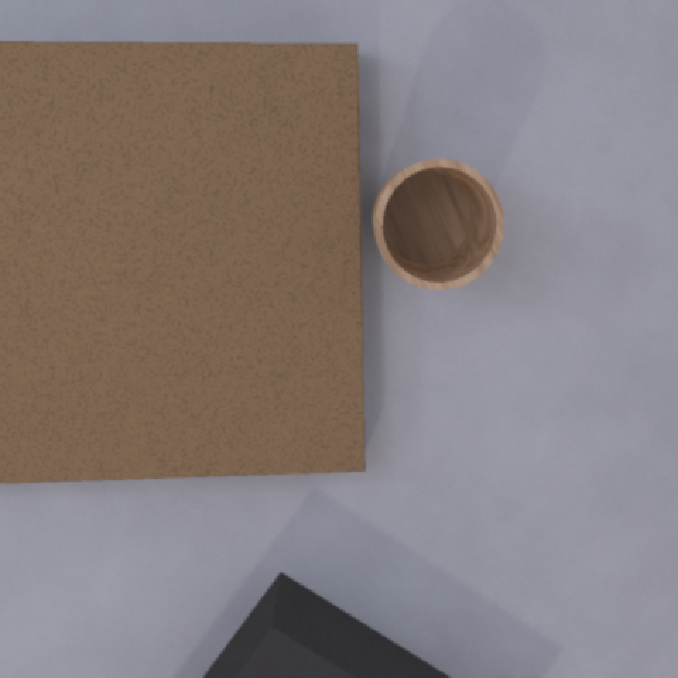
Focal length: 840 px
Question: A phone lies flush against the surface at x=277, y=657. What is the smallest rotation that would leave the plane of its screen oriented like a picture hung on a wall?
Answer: approximately 90 degrees

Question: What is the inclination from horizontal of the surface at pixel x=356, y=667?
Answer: approximately 89 degrees

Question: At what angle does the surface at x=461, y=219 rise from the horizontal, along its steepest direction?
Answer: approximately 1 degree

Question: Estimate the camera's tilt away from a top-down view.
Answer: approximately 11 degrees

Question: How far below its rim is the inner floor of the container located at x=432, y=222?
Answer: approximately 2.2 inches

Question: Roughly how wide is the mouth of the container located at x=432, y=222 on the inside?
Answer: approximately 1.7 inches

